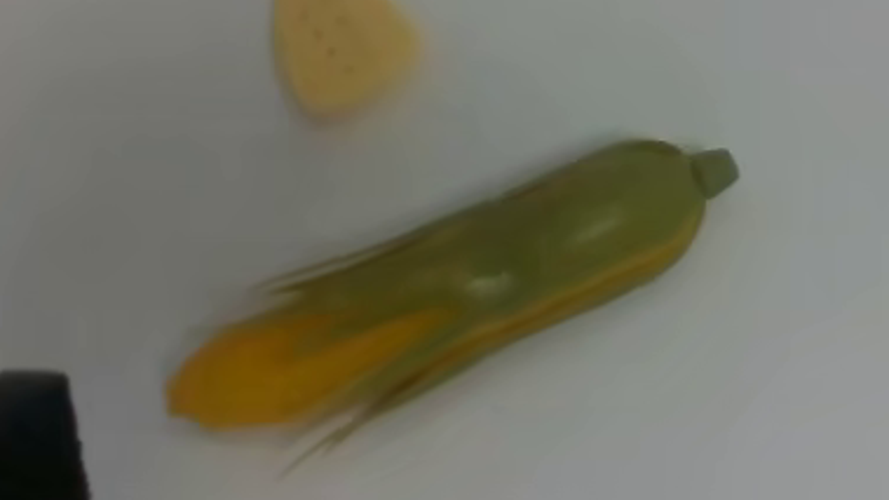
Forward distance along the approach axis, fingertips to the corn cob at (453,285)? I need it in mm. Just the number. 313
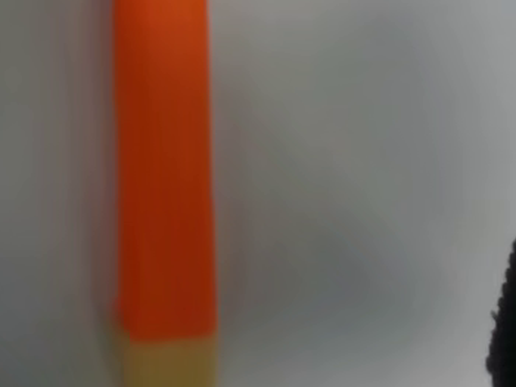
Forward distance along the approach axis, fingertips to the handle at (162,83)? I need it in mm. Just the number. 24
